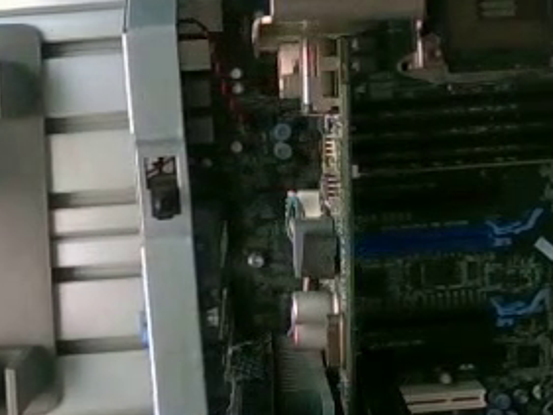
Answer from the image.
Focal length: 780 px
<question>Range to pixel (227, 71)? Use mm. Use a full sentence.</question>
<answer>Pixel (227, 71) has a depth from the camera of 380 mm.</answer>
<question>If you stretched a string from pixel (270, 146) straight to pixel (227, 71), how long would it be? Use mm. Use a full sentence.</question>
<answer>A straight line from pixel (270, 146) to pixel (227, 71) would be 43 mm long.</answer>
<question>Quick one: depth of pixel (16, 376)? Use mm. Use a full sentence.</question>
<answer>Pixel (16, 376) lies at roughly 381 mm from the camera.</answer>
